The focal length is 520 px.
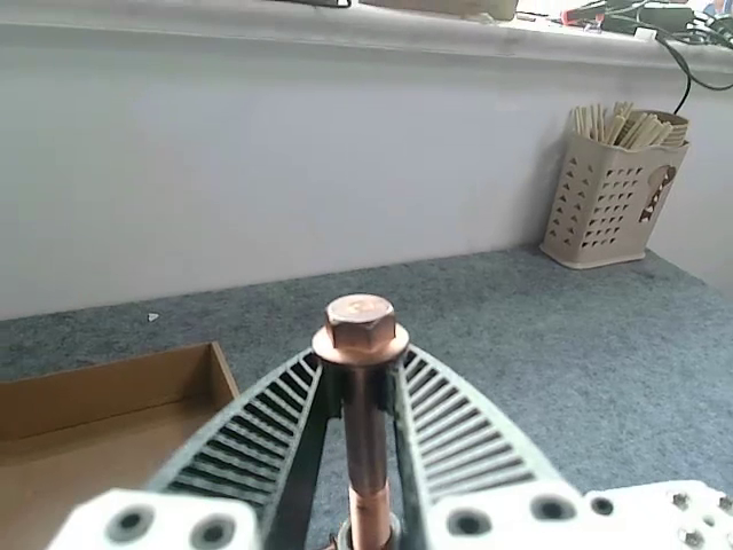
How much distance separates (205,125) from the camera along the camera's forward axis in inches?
17.25

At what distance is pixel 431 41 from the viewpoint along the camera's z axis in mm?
465

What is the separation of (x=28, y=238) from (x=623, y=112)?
2.037 feet

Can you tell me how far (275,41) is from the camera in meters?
0.43

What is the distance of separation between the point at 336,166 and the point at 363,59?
10.2cm

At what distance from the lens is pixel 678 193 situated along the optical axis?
73.7 cm

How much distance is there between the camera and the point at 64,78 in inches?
14.80

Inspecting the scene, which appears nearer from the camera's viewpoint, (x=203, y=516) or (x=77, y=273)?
(x=203, y=516)

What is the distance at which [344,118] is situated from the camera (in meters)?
0.49

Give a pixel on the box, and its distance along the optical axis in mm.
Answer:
[113, 394], 362 mm

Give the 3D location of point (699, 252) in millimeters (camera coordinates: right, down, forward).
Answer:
(542, -35, 846)

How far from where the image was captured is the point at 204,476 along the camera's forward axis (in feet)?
0.28

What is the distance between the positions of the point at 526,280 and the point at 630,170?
16.9cm

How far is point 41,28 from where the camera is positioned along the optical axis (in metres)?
0.35

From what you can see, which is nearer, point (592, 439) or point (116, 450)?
point (116, 450)

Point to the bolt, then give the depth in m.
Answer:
(359,332), 0.114 m

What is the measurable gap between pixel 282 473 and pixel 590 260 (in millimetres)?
639

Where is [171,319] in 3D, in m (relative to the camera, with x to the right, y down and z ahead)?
(-0.178, 0.041, 0.473)

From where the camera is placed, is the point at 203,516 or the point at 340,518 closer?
the point at 203,516
